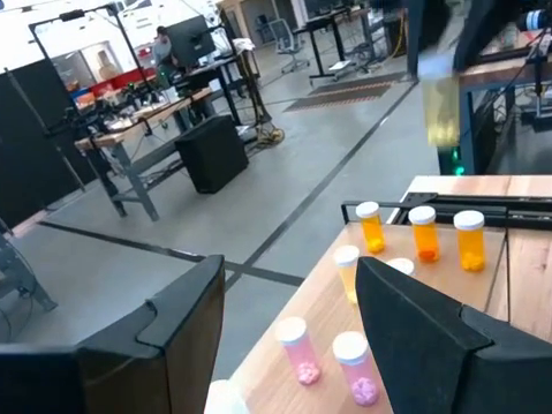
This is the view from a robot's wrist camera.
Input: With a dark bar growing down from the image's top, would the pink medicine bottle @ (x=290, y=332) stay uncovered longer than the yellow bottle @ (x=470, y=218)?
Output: yes
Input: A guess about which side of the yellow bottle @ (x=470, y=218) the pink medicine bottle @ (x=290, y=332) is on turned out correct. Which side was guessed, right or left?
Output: left
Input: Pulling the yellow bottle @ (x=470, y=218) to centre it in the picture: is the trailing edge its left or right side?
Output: right
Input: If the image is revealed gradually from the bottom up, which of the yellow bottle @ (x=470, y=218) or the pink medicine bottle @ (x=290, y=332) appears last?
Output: the yellow bottle
